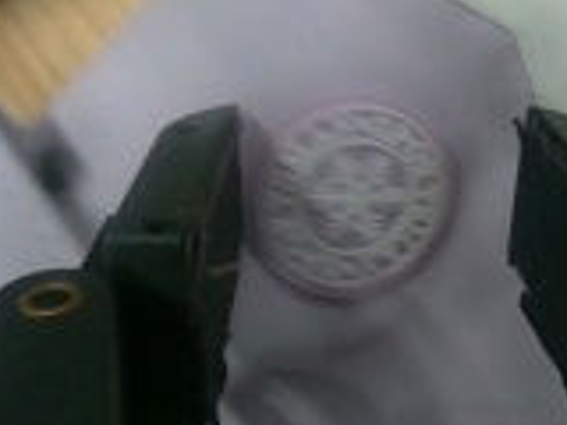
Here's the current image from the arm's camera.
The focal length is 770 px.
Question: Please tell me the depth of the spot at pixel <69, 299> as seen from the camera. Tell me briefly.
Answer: 2.8 inches or so.

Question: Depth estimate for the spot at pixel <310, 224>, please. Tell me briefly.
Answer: Estimated at 4.8 inches.

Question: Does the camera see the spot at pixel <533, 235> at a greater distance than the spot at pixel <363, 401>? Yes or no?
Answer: No

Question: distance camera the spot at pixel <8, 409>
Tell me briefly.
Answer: Maybe 2.2 inches.

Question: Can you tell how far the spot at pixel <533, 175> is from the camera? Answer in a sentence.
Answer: It's roughly 3.7 inches from the lens.

